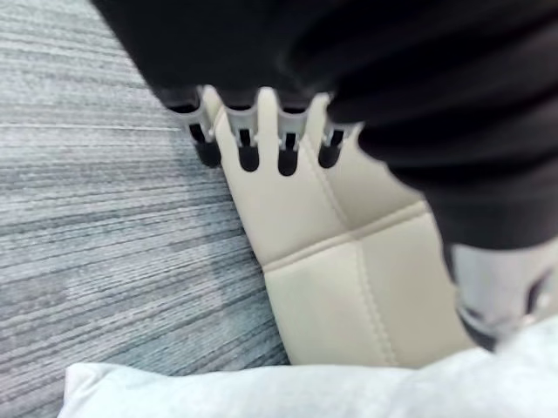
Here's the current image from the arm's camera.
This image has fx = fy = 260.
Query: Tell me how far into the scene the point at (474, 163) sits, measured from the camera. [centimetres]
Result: Estimated at 5.3 cm.
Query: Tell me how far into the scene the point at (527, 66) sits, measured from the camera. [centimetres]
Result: Estimated at 3.4 cm.
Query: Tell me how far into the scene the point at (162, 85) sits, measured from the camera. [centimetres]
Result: Estimated at 6.6 cm.
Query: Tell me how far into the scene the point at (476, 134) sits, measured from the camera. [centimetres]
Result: Estimated at 4.1 cm.
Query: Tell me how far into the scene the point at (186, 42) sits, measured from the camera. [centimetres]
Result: Estimated at 5.1 cm.
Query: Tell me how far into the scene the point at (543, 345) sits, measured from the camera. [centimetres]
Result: Estimated at 10.6 cm.
